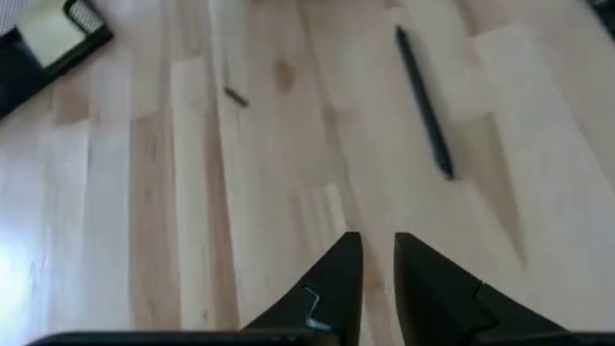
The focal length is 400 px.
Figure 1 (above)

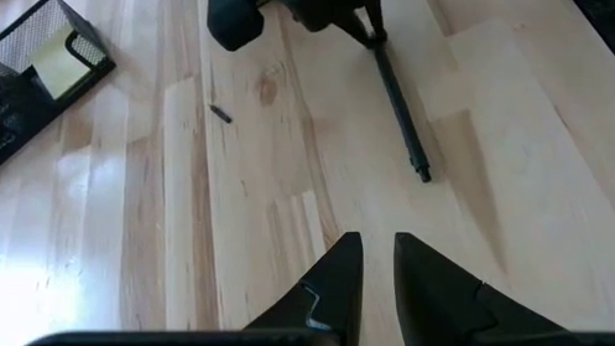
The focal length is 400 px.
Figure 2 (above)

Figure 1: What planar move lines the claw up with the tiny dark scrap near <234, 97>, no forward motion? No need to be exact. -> left by 11 centimeters and up by 1 centimeter
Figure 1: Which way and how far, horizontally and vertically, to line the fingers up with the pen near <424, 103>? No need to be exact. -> right by 5 centimeters and up by 1 centimeter
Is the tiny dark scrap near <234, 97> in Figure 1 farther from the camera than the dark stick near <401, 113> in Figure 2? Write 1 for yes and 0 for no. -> 1
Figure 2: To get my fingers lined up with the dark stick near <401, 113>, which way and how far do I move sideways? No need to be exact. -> right by 3 centimeters
